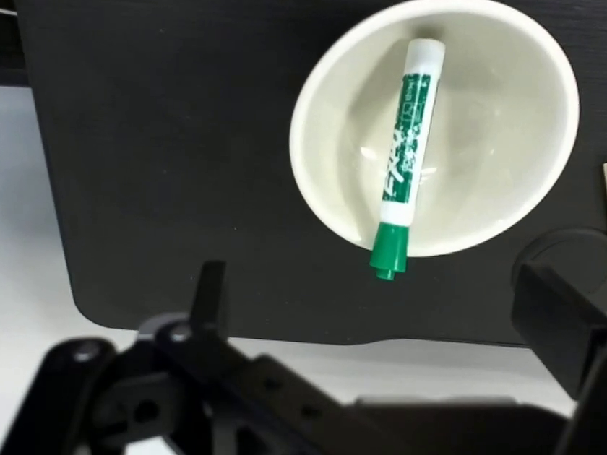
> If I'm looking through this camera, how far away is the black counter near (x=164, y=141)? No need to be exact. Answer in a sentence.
It's roughly 12 in from the lens.
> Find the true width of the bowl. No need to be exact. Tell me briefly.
Probably around 5 in.
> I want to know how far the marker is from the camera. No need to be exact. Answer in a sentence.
It's roughly 10 in from the lens.
